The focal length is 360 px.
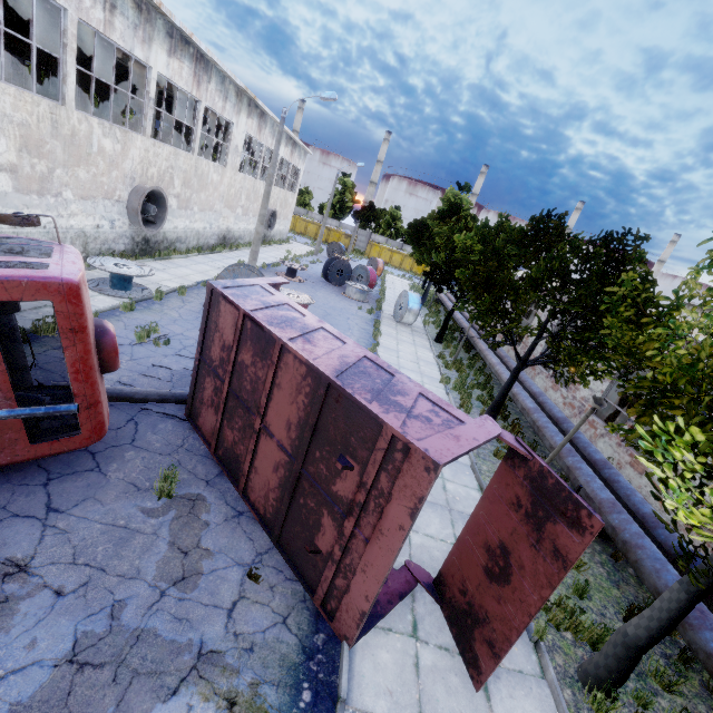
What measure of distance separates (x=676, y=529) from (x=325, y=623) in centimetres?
434

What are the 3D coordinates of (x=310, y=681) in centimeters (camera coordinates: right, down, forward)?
(-55, 388, 426)

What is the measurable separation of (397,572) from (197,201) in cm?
2255

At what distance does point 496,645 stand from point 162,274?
17.7m

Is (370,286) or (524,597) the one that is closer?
(524,597)

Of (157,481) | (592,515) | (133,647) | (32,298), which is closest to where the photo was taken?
(592,515)

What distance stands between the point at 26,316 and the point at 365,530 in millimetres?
10855

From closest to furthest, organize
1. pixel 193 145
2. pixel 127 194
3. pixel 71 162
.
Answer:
pixel 71 162 → pixel 127 194 → pixel 193 145

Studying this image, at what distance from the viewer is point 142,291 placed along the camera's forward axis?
13727 mm

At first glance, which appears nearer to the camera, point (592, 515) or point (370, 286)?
point (592, 515)

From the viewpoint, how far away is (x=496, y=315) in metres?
11.0

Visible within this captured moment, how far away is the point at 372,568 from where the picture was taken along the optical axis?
4.25 metres

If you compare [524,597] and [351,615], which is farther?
[351,615]

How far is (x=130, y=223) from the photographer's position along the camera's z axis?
54.2 ft

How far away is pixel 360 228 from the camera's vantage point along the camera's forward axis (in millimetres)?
61594

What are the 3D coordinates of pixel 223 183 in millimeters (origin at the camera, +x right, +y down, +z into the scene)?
(-8822, -11480, 23625)

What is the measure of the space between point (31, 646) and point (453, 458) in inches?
193

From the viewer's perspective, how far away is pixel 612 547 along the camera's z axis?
27.9 feet

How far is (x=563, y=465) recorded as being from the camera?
9492mm

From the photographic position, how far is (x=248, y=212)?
2928 cm

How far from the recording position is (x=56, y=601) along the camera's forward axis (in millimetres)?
4191

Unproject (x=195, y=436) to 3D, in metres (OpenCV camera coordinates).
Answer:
(-3.37, 1.67, 7.46)

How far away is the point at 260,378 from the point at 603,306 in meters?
5.80
